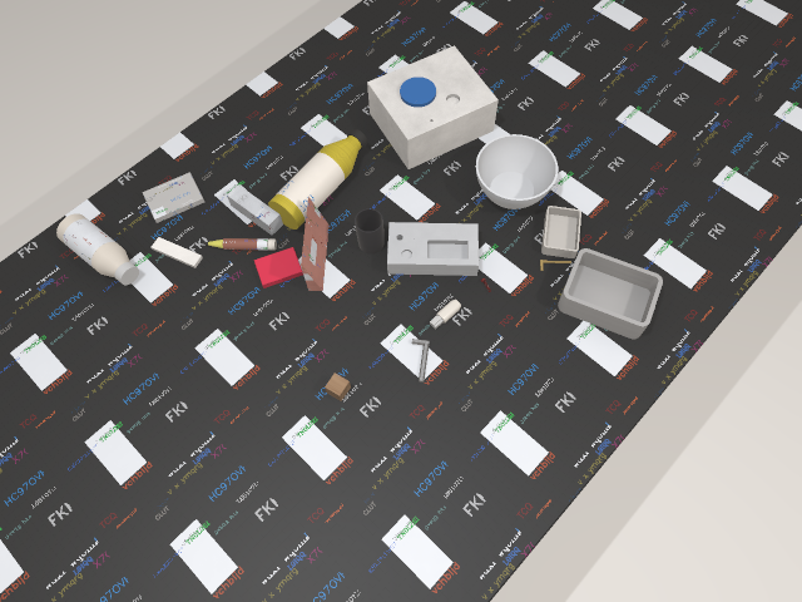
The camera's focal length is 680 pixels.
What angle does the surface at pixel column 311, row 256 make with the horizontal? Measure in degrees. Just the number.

74

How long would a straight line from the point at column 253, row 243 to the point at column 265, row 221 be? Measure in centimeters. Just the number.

3.6

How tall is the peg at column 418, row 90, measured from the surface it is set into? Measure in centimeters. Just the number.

0.6

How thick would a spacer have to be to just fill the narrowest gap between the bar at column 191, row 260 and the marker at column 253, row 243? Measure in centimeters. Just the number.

1.7

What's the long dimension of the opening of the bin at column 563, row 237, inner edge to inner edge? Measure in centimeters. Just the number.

6.6

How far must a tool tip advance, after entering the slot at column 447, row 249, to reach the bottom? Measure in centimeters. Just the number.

1.0

